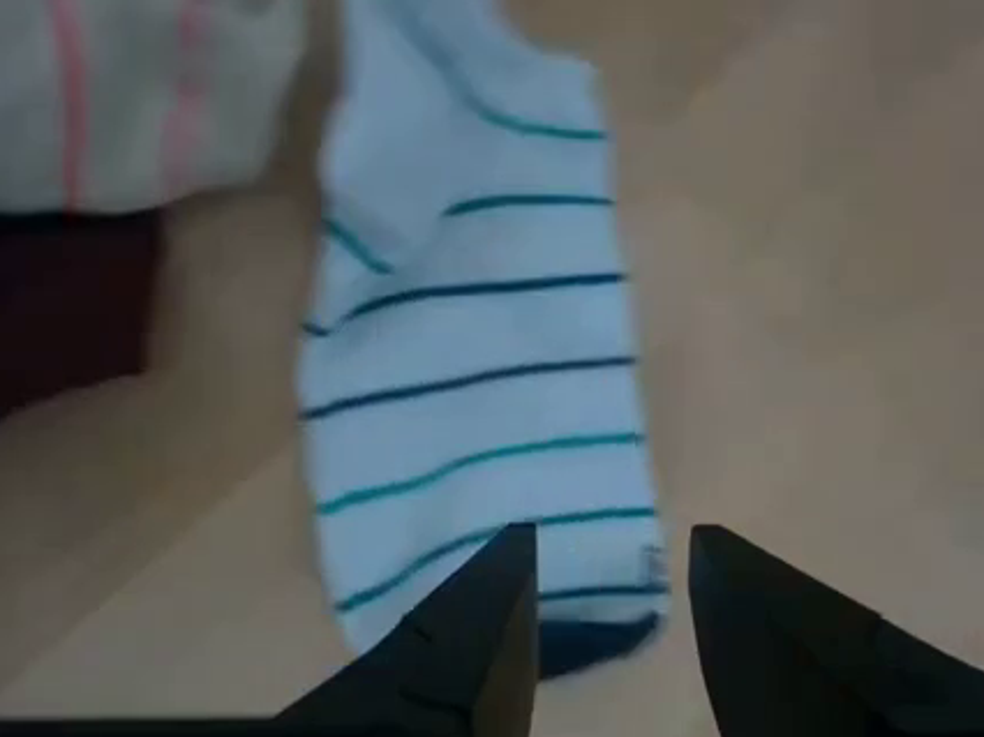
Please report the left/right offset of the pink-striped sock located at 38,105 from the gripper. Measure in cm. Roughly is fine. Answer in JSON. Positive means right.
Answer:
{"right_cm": -10}
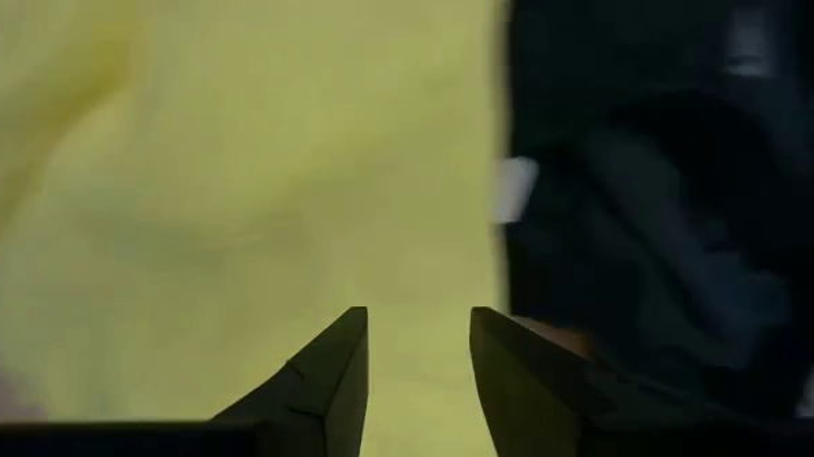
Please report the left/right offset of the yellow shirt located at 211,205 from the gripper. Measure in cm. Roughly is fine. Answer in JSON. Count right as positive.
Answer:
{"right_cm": -9}
